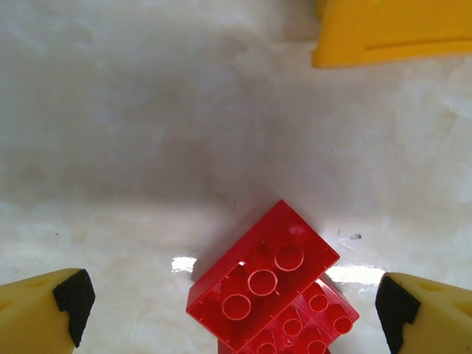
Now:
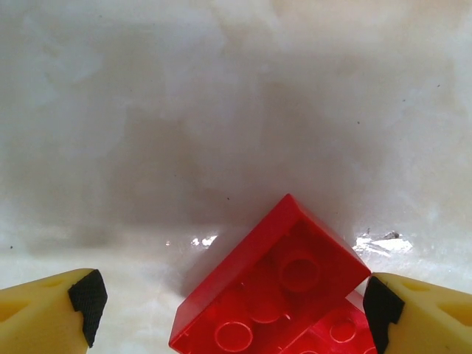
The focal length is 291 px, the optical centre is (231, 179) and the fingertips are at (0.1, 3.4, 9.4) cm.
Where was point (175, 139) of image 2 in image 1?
[198, 154]
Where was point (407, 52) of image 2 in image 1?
[364, 104]
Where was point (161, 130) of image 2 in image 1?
[188, 147]
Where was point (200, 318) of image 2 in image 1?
[212, 290]
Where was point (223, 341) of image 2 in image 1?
[228, 310]
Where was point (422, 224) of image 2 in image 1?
[378, 228]
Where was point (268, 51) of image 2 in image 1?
[269, 97]
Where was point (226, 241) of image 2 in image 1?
[231, 236]
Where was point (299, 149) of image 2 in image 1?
[289, 166]
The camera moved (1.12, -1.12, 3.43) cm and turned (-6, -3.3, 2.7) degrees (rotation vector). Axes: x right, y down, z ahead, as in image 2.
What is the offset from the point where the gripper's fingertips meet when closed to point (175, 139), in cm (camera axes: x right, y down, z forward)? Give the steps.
In image 1: (198, 154)
Lens distortion: small
Without the rotation = (198, 154) rotated by (6, 3.3, -2.7) degrees = (213, 124)
Parallax in x = 213 - 175 = 38 px
Pixels from centre = 213 - 231 = -18 px
Depth = (focal length * move right - pixels from centre * move ahead) / parallax = (291 * 1.12 - (-18) * 3.43) / 38 = (325.92 - (-61.74)) / 38 = 387.66 / 38 = 10.2 cm
Right of the camera = (x - centre x) * depth / focal length = (175 - 231) * 10.2 / 291 = -2.0 cm
Down from the camera = (y - centre y) * depth / focal length = (139 - 179) * 10.2 / 291 = -1.4 cm
Offset = (right, down, depth) - fingertips = (-2.0, -1.4, 10.2) - (0.1, 3.4, 9.4) = (-2.1, -4.8, 0.8) cm
Would closing now pinch that exact spot? no
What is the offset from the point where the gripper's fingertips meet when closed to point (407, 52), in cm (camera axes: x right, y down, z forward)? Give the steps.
In image 1: (364, 104)
Lens distortion: small
Without the rotation = (364, 104) rotated by (6, 3.3, -2.7) degrees = (385, 61)
Parallax in x = 385 - 407 = -22 px
Pixels from centre = 385 - 231 = 154 px
Depth = (focal length * move right - pixels from centre * move ahead) / parallax = (291 * 1.12 - 154 * 3.43) / (-22) = (325.92 - 528.22) / (-22) = -202.3 / (-22) = 9.2 cm
Right of the camera = (x - centre x) * depth / focal length = (407 - 231) * 9.2 / 291 = 5.6 cm
Down from the camera = (y - centre y) * depth / focal length = (52 - 179) * 9.2 / 291 = -4.0 cm
Offset = (right, down, depth) - fingertips = (5.6, -4.0, 9.2) - (0.1, 3.4, 9.4) = (5.5, -7.4, -0.2) cm
Would closing now pinch that exact spot? no
